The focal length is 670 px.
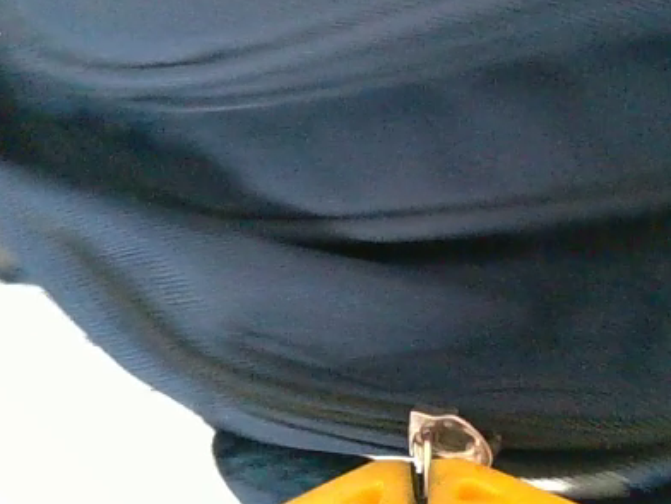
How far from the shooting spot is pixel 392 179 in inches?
6.80

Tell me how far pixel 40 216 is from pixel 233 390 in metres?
0.074

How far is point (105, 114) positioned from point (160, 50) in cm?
2.8

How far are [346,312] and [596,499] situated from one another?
78 millimetres

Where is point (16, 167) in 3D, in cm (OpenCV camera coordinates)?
(-9.2, -2.5, 20.2)

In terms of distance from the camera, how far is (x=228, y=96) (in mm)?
188

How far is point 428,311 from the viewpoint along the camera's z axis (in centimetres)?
16.8

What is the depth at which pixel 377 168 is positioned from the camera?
174 millimetres

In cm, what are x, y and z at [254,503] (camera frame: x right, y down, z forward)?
(-2.2, 6.8, 18.6)

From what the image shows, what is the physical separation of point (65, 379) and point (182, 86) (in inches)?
3.70

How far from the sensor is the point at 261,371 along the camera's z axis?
180 mm

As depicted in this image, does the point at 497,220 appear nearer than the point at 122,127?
Yes

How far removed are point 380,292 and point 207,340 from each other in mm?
49

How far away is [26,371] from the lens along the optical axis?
21.3 centimetres

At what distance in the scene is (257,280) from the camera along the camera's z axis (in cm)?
18.0

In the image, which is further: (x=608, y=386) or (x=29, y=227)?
(x=29, y=227)

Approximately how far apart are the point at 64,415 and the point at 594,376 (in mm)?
154

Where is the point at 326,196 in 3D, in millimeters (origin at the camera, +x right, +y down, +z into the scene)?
(-2, -15, 181)

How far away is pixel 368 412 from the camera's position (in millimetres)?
173

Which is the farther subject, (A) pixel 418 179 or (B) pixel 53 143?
(B) pixel 53 143

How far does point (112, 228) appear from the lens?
0.623ft
